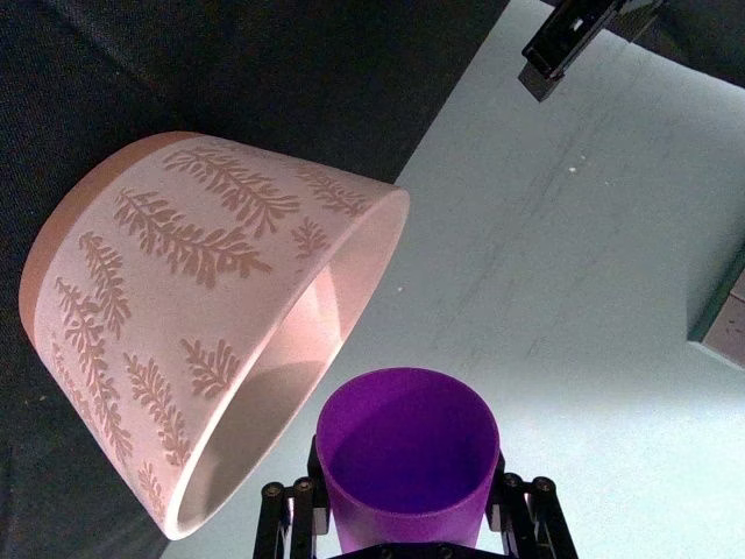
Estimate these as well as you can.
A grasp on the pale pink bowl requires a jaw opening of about 9.5 centimeters.
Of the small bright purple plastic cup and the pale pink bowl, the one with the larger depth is the small bright purple plastic cup.
